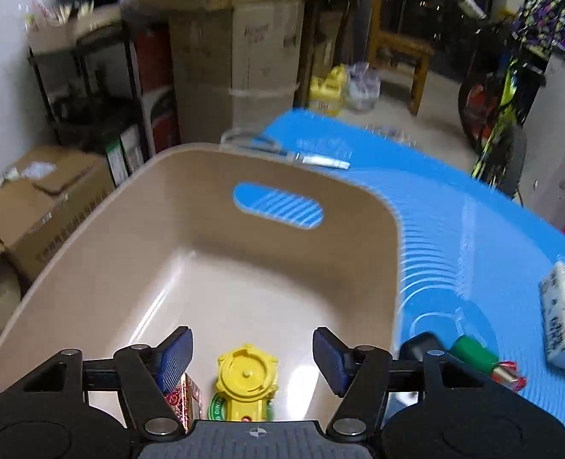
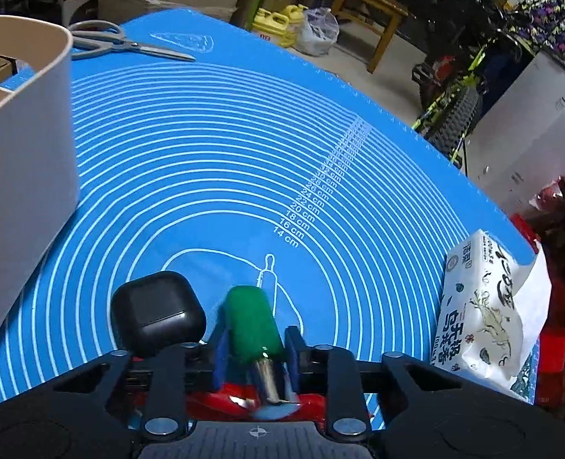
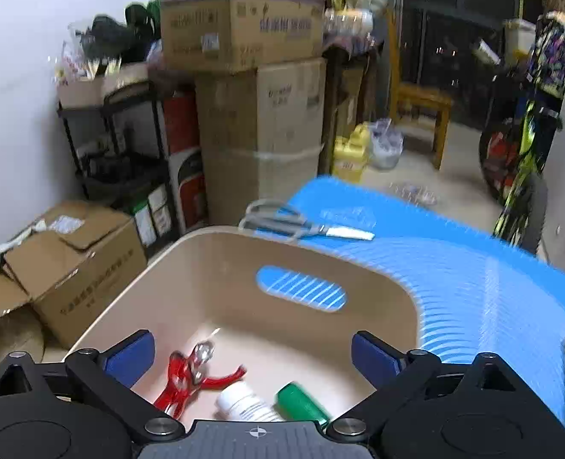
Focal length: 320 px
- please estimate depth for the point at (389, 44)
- 1541 mm
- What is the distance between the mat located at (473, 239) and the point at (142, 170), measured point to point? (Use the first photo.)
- 417 mm
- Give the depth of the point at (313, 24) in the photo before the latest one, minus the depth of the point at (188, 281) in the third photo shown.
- 1084 mm
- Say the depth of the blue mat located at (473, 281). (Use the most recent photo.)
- 396 mm
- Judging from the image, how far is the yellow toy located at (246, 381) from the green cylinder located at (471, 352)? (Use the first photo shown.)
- 209 mm
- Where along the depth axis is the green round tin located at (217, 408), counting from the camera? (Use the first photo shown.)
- 205 mm
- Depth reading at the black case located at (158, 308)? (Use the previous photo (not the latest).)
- 151 mm
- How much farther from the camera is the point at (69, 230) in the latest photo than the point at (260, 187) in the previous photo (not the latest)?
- 569 mm
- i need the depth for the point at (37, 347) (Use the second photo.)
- 131 mm
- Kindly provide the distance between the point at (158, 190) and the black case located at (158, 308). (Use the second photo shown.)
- 97 mm
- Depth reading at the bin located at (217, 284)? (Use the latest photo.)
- 298 mm
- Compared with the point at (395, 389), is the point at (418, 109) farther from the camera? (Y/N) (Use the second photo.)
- Y
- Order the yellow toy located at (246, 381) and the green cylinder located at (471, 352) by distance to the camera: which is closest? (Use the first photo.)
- the yellow toy
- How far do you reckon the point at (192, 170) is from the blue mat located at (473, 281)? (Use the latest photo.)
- 957 mm
